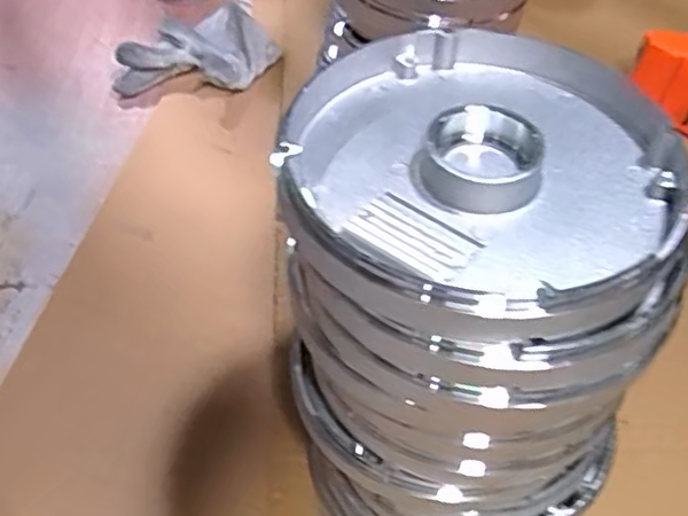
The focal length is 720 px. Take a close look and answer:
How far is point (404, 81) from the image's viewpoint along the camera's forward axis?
0.284m

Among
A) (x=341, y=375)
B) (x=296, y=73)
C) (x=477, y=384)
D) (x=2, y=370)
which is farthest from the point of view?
(x=296, y=73)

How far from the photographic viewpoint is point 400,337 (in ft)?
0.710

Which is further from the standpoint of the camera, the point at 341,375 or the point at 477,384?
the point at 341,375

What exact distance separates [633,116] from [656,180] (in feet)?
0.114

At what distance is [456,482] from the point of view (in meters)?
0.279

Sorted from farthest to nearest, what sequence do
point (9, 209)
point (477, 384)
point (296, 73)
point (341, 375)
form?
point (296, 73), point (9, 209), point (341, 375), point (477, 384)

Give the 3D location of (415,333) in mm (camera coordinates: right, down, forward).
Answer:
(21, 22, 212)

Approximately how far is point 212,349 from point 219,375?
20mm

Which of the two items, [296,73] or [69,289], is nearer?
[69,289]

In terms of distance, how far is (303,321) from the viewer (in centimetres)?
26.0

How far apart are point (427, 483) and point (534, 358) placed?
0.321 ft

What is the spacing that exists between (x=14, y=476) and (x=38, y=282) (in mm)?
129

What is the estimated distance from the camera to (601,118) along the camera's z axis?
0.270 m

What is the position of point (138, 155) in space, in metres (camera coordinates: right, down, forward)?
(-0.156, -0.078, 0.555)

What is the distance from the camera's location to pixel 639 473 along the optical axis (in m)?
0.388

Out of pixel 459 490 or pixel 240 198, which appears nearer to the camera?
pixel 459 490

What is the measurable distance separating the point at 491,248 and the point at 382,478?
4.59 inches

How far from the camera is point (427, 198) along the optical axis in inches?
9.43

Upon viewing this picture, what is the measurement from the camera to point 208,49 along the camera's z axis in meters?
0.590

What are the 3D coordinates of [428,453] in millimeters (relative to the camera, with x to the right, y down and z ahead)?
(32, 73, 268)

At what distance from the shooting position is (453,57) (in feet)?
0.930

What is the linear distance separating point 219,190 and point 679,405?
34.0 centimetres
